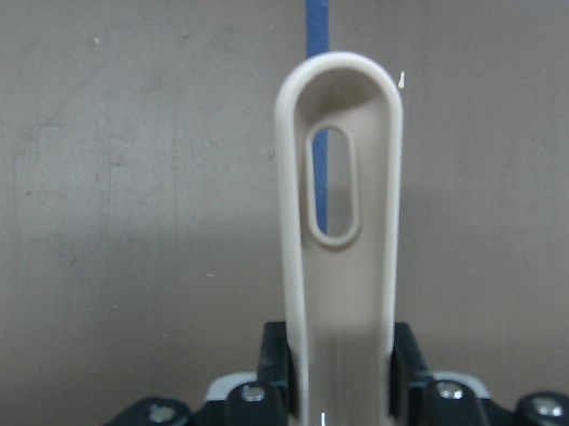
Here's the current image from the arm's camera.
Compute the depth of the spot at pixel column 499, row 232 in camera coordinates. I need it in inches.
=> Approx. 9 in
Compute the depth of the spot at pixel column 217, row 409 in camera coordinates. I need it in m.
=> Approx. 0.11 m
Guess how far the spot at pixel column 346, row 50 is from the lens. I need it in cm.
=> Approx. 23 cm
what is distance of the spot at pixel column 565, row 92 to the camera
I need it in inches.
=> Approx. 9 in
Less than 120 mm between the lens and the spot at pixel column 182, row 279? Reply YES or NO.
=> NO
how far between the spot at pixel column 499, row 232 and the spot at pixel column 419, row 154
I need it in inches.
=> Approx. 2 in
